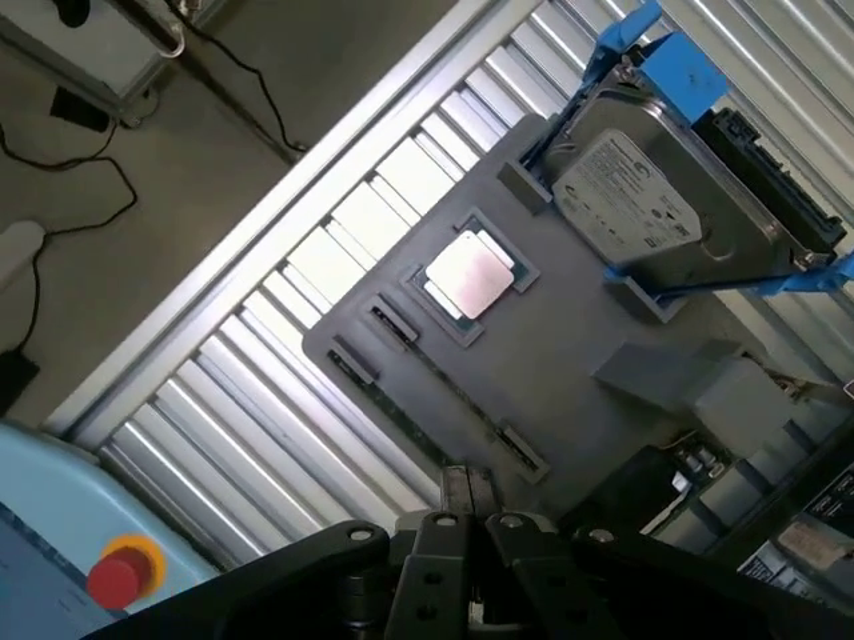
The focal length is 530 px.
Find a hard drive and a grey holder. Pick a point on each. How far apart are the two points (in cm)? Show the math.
Hard drive: pixel (627, 200), depth ~ 23.8 cm
Grey holder: pixel (574, 322), depth ~ 32.5 cm
Offset in the image plane ~ 5.5 cm
Depth offset = 32.5 - 23.8 = 8.7 cm
Straight-line distance = sqrt(offset in the image plane**2 + depth offset**2) = sqrt(5.5**2 + 8.7**2) = 10.3 cm
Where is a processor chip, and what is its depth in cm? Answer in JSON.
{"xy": [467, 276], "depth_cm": 31.0}
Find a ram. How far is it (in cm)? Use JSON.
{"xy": [459, 391], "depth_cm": 32.5}
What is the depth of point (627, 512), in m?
0.26
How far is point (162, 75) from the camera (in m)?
1.13
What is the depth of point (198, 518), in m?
0.34
